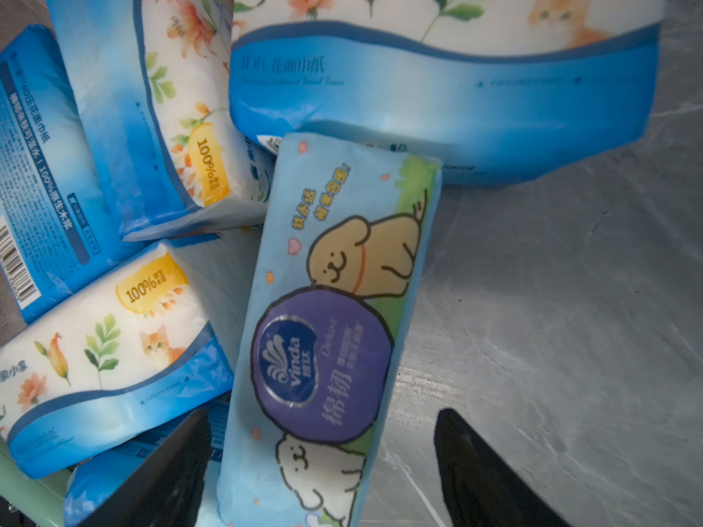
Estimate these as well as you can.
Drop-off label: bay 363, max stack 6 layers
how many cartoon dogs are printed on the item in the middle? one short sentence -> There are two cartoon dogs printed on it.
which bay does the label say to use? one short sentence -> The label says to use bay 363.
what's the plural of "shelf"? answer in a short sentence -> The plural of "shelf" is "shelves".
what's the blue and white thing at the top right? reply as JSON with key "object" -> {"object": "tissue pack"}
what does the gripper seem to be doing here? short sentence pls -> It seems to be picking up or sorting packs of tissues.
The pale-blue Vinda pack located at (322, 319) is how far from the camera in millimetres? -> 93 millimeters
